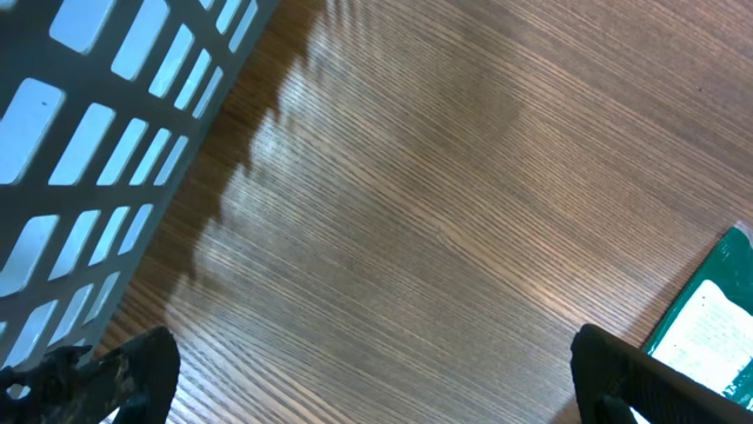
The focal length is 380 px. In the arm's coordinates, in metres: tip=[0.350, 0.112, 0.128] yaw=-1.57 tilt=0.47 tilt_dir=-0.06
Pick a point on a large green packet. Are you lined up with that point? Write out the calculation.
Large green packet: at (699, 340)
Where the gripper would land: (367, 271)
Error right in the picture ~ 0.214 m
Error up in the picture ~ -0.043 m
Picture right, in the arm's axes = (cos(yaw), sin(yaw)) = (cos(-1.57), sin(-1.57)) = (0.001, -1.000)
Picture up, in the arm's axes = (-sin(yaw), cos(yaw)) = (1.000, 0.001)
Move = error right * picture right + error up * picture up = 0.214 * (0.001, -1.000) + (-0.043) * (1.000, 0.001) = (-0.043, -0.214) m
New position = tip + move = (0.350, 0.112) + (-0.043, -0.214) = (0.307, -0.102) m
Distance to move = sqrt((-0.043)**2 + (-0.214)**2) = 0.218 m
Lined up (within 0.02 m)? 0.218 >= 0.02, so no
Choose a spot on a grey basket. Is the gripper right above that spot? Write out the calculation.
Grey basket: at (121, 66)
Where the gripper would land: (367, 271)
Error right in the picture ~ -0.088 m
Error up in the picture ~ 0.084 m
Picture right, in the arm's axes = (cos(yaw), sin(yaw)) = (cos(-1.57), sin(-1.57)) = (0.001, -1.000)
Picture up, in the arm's axes = (-sin(yaw), cos(yaw)) = (1.000, 0.001)
Move = error right * picture right + error up * picture up = -0.088 * (0.001, -1.000) + 0.084 * (1.000, 0.001) = (0.084, 0.088) m
New position = tip + move = (0.350, 0.112) + (0.084, 0.088) = (0.434, 0.200) m
Distance to move = sqrt(0.084**2 + 0.088**2) = 0.122 m
Lined up (within 0.02 m)? 0.122 >= 0.02, so no
